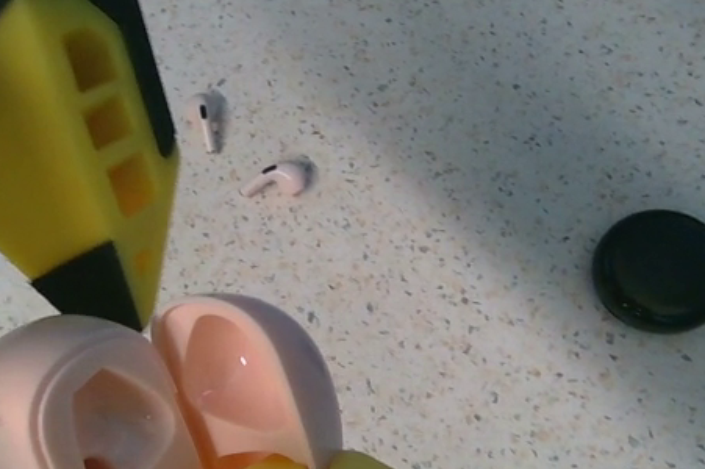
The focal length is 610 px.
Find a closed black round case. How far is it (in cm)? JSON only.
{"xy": [663, 268], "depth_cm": 23.0}
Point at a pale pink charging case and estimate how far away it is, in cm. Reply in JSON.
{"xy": [108, 441], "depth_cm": 8.4}
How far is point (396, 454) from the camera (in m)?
0.25
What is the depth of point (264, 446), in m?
0.09
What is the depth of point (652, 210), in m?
0.24
